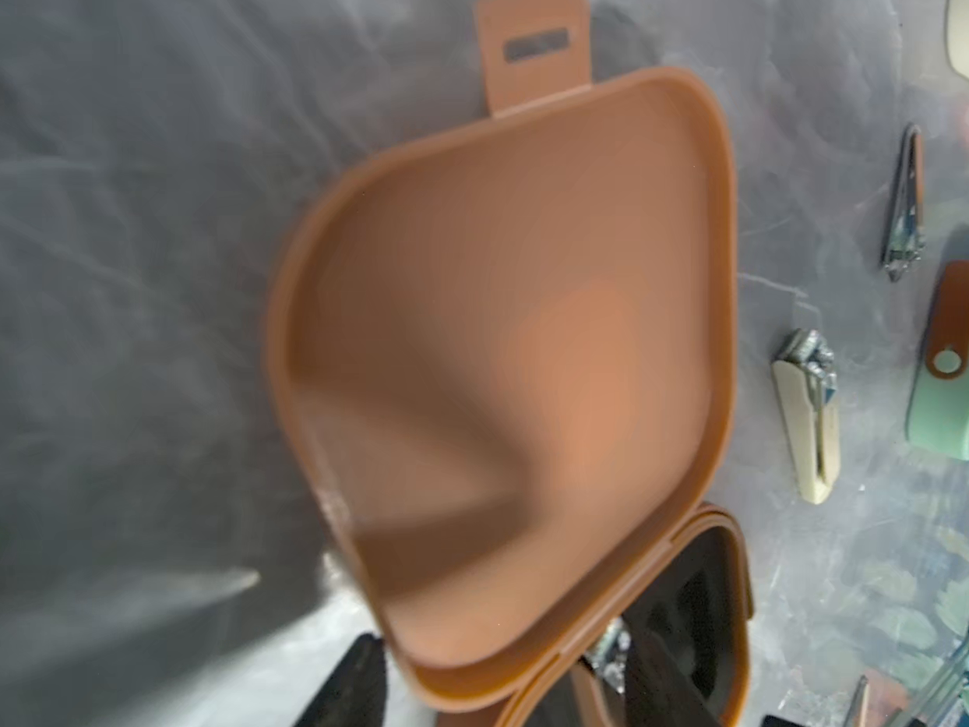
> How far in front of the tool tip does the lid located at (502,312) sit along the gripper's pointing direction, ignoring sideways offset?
I'd say 0.039m.
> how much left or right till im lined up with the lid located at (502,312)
0.003m to the left, approximately.
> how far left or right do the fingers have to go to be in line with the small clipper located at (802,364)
About 0.105m to the right, I think.
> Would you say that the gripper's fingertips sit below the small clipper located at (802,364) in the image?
Yes.
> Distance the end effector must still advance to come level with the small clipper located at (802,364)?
Roughly 0.107m.
